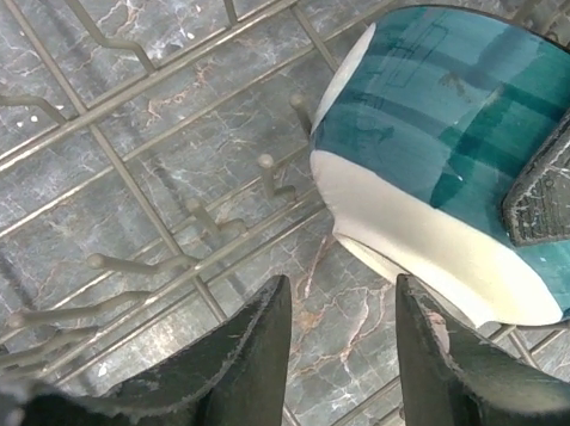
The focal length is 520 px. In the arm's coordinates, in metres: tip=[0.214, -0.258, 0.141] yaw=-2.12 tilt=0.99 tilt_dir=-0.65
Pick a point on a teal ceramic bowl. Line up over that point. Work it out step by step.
Teal ceramic bowl: pixel (454, 90)
Going straight down, the gripper lands at: (306, 283)
Error right in the picture ~ 0.023 m
Error up in the picture ~ 0.048 m
Picture right, in the arm's axes = (cos(yaw), sin(yaw)) = (cos(-2.12), sin(-2.12)) = (-0.522, -0.853)
Picture up, in the arm's axes = (-sin(yaw), cos(yaw)) = (0.853, -0.522)
Move = error right * picture right + error up * picture up = 0.023 * (-0.522, -0.853) + 0.048 * (0.853, -0.522) = (0.029, -0.045) m
New position = tip + move = (0.214, -0.258) + (0.029, -0.045) = (0.243, -0.303) m
Distance to move = sqrt(0.029**2 + (-0.045)**2) = 0.054 m
Lined up before the move (within 0.02 m)? 0.054 >= 0.02, so no
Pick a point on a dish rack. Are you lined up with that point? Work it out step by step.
Dish rack: pixel (63, 230)
Going straight down, the gripper lands at: (306, 283)
Error right in the picture ~ -0.123 m
Error up in the picture ~ 0.027 m
Picture right, in the arm's axes = (cos(yaw), sin(yaw)) = (cos(-2.12), sin(-2.12)) = (-0.522, -0.853)
Picture up, in the arm's axes = (-sin(yaw), cos(yaw)) = (0.853, -0.522)
Move = error right * picture right + error up * picture up = -0.123 * (-0.522, -0.853) + 0.027 * (0.853, -0.522) = (0.087, 0.091) m
New position = tip + move = (0.214, -0.258) + (0.087, 0.091) = (0.301, -0.167) m
Distance to move = sqrt(0.087**2 + 0.091**2) = 0.126 m
Lined up (within 0.02 m)? 0.126 >= 0.02, so no
